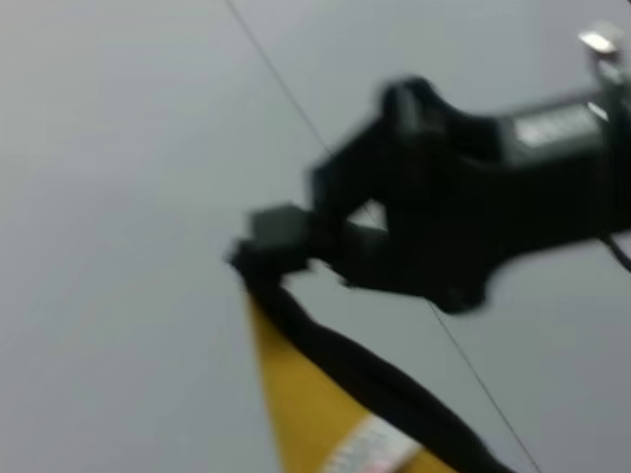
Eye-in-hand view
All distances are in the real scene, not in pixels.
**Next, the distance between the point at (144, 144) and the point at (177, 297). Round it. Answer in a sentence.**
That's roughly 0.12m.

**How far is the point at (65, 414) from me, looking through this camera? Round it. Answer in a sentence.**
The point at (65, 414) sits about 0.53m away.

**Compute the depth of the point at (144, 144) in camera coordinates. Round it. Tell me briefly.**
0.66m.

